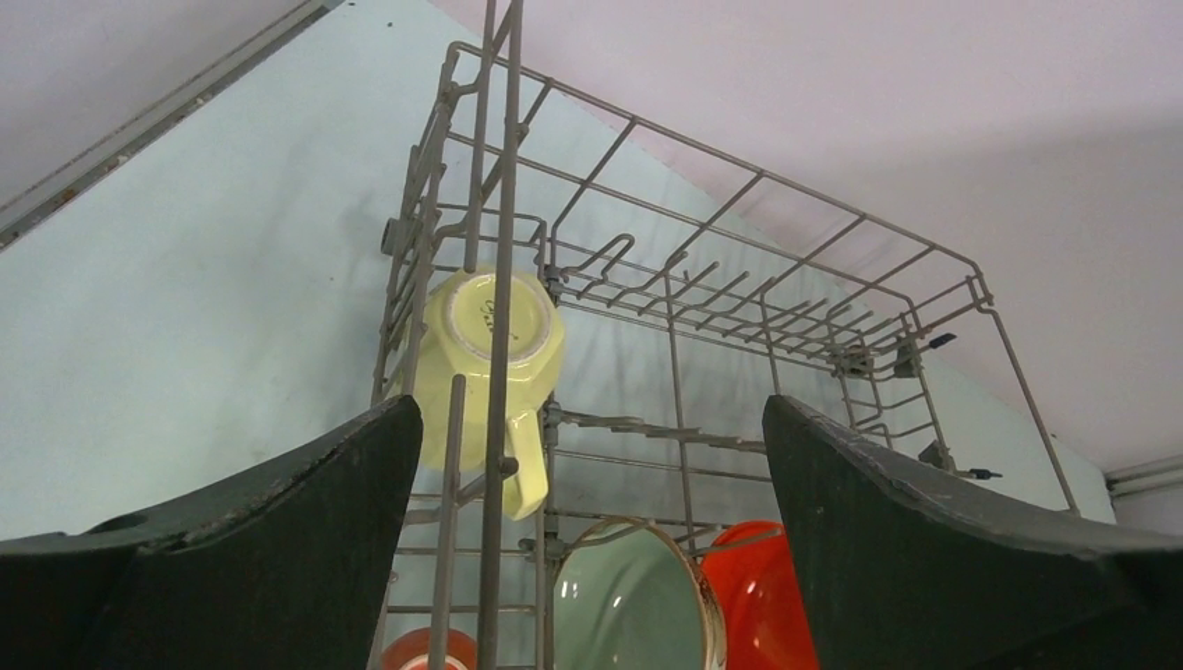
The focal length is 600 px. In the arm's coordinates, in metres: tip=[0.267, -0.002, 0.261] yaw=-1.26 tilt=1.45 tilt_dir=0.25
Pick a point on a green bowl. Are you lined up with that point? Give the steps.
Green bowl: at (638, 614)
Going straight down, the gripper lands at: (384, 575)
Error right in the picture ≈ 0.125 m
Error up in the picture ≈ -0.021 m
Picture right, in the arm's axes = (cos(yaw), sin(yaw)) = (cos(-1.26), sin(-1.26)) = (0.306, -0.952)
Picture up, in the arm's axes = (-sin(yaw), cos(yaw)) = (0.952, 0.306)
Move = error right × picture right + error up × picture up = 0.125 × (0.306, -0.952) + (-0.021) × (0.952, 0.306) = (0.018, -0.125) m
Goal = tip + move = (0.267, -0.002) + (0.018, -0.125) = (0.285, -0.127) m
Length of the move = √(0.018² + (-0.125)²) = 0.126 m
Lined up (within 0.02 m)? 0.126 ≥ 0.02, so no
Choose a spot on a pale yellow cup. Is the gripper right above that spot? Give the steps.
Pale yellow cup: at (458, 310)
Going straight down, the gripper lands at: (384, 575)
Error right in the picture ≈ -0.016 m, after correcting for the viewing angle (in raw pixels, the point is right of the landing spot)
Error up in the picture ≈ 0.075 m
Picture right, in the arm's axes = (cos(yaw), sin(yaw)) = (cos(-1.26), sin(-1.26)) = (0.306, -0.952)
Picture up, in the arm's axes = (-sin(yaw), cos(yaw)) = (0.952, 0.306)
Move = error right × picture right + error up × picture up = -0.016 × (0.306, -0.952) + 0.075 × (0.952, 0.306) = (0.067, 0.038) m
Goal = tip + move = (0.267, -0.002) + (0.067, 0.038) = (0.334, 0.036) m
Length of the move = √(0.067² + 0.038²) = 0.077 m
Lined up (within 0.02 m)? 0.077 ≥ 0.02, so no
